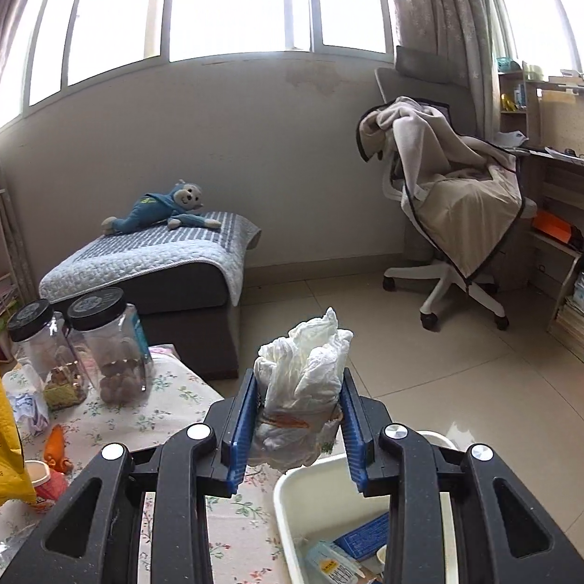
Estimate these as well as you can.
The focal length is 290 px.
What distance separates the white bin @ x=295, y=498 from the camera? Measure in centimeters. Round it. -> Looks like 28 centimeters.
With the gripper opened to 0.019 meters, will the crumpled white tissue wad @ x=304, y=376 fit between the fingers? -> no
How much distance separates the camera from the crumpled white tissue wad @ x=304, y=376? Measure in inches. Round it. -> I'd say 4 inches.
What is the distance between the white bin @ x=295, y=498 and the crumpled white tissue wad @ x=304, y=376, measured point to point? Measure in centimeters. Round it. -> Around 27 centimeters.
